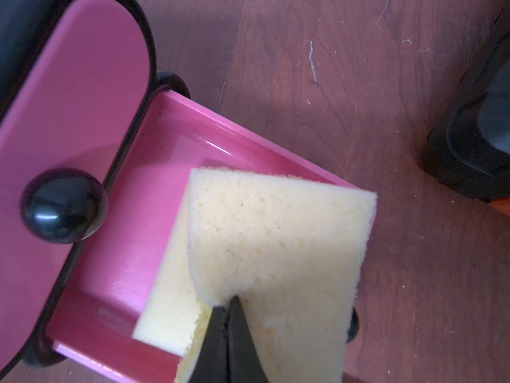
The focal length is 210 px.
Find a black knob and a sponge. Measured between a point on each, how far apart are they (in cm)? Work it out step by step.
Black knob: at (63, 205), depth ≈ 8.5 cm
Sponge: at (278, 233), depth ≈ 8.4 cm
Gap across the image ≈ 8.5 cm
Depth gap = 8.5 - 8.4 = 0.1 cm
Distance = √(gap across the image² + depth gap²) = √(8.5² + 0.1²) = 8.5 cm
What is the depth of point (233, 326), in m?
0.071
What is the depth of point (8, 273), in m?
0.090
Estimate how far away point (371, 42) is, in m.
0.238
